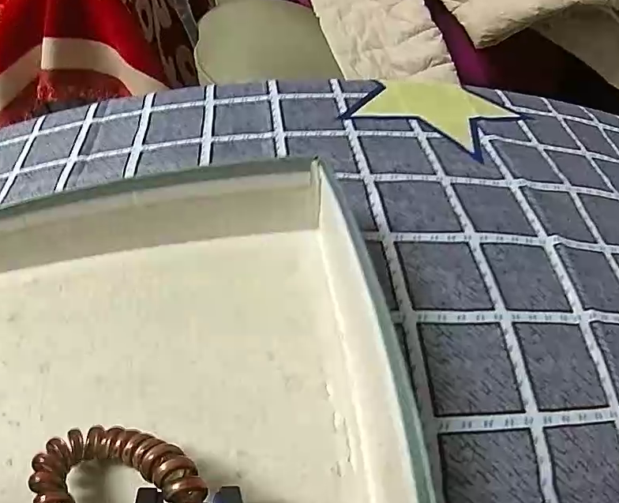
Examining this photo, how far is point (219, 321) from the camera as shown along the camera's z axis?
16.7cm

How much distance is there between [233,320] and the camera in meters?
0.17

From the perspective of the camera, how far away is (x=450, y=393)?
15.1cm

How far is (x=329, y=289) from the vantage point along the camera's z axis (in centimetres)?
18.0

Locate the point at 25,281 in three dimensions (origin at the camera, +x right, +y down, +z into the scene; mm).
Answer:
(-119, 8, 181)

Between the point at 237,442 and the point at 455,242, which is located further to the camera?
the point at 455,242

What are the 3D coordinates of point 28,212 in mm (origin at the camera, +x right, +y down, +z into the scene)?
(-110, -21, 173)

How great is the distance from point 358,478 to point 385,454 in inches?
0.53

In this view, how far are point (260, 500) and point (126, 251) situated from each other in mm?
118

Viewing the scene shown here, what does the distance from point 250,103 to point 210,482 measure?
0.23 m

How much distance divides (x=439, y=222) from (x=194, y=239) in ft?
0.35

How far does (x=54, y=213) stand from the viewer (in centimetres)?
17.5

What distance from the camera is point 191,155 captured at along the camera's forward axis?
25.1cm

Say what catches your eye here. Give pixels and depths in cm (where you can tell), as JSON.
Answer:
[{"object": "tray", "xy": [55, 215], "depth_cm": 17.6}, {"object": "grey checked cloth", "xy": [592, 396], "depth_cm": 15.2}, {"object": "spiral hair tie", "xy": [110, 456]}]

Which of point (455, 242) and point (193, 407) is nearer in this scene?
point (193, 407)

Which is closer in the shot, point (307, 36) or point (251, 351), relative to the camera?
point (251, 351)

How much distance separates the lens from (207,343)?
0.524 feet

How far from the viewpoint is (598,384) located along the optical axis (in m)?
0.16
